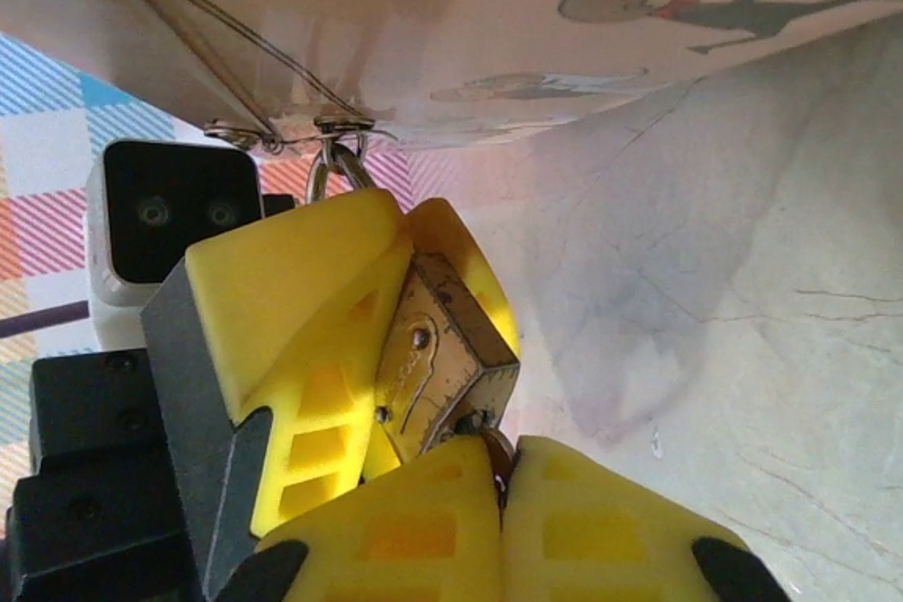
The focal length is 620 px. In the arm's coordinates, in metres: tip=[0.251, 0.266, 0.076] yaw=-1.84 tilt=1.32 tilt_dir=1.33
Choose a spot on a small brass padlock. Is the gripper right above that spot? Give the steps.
Small brass padlock: pixel (440, 363)
Going straight down, the gripper lands at: (851, 396)
Gap right in the image: about -0.012 m
Gap up in the image: about 0.012 m
Image right, in the arm's axes = (cos(yaw), sin(yaw)) = (cos(-1.84), sin(-1.84)) = (-0.266, -0.964)
Image up, in the arm's axes = (-sin(yaw), cos(yaw)) = (0.964, -0.266)
Move = gap right * image right + gap up * image up = -0.012 * (-0.266, -0.964) + 0.012 * (0.964, -0.266) = (0.015, 0.008) m
Goal = tip + move = (0.251, 0.266) + (0.015, 0.008) = (0.266, 0.274) m
Distance to move = sqrt(0.015^2 + 0.008^2) = 0.017 m
Lined up (within 0.02 m)? 0.017 < 0.02, so yes
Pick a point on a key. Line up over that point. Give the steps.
Key: pixel (493, 445)
Going straight down, the gripper lands at: (851, 396)
Gap right in the image: about 0.002 m
Gap up in the image: about 0.008 m (measured parallel to the ground, though from here the point appears below the landing spot)
Image right, in the arm's axes = (cos(yaw), sin(yaw)) = (cos(-1.84), sin(-1.84)) = (-0.266, -0.964)
Image up, in the arm's axes = (-sin(yaw), cos(yaw)) = (0.964, -0.266)
Move = gap right * image right + gap up * image up = 0.002 * (-0.266, -0.964) + 0.008 * (0.964, -0.266) = (0.007, -0.004) m
Goal = tip + move = (0.251, 0.266) + (0.007, -0.004) = (0.258, 0.262) m
Distance to move = sqrt(0.007^2 + (-0.004)^2) = 0.008 m
Lined up before the move (within 0.02 m)? 0.008 < 0.02, so yes
